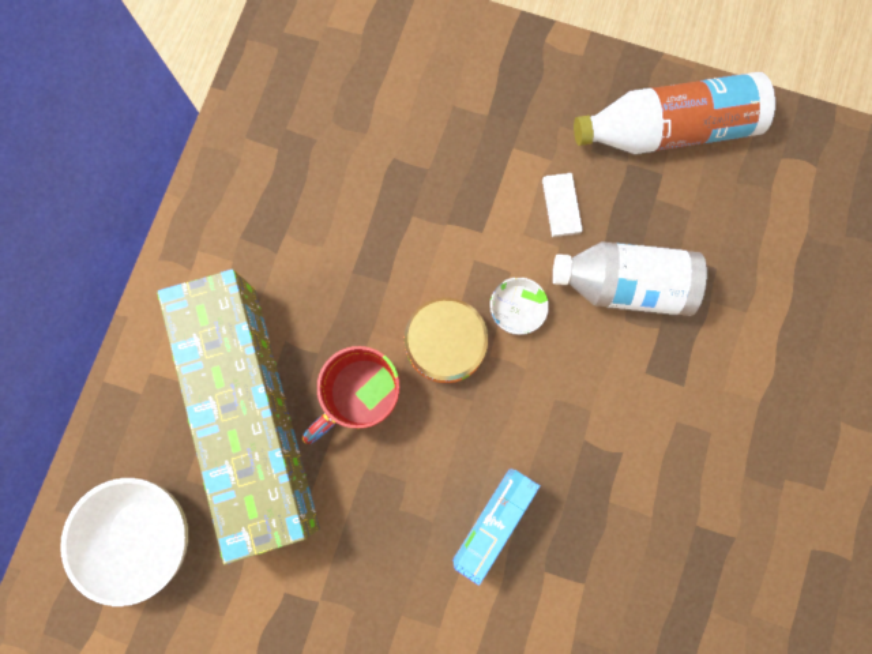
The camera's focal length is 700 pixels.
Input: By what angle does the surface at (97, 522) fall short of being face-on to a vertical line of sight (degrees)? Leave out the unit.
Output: 56
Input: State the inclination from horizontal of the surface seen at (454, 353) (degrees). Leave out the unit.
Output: 0
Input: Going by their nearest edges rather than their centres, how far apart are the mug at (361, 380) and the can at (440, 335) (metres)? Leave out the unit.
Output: 0.019
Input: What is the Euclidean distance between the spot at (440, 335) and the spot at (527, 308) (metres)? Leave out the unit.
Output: 0.105
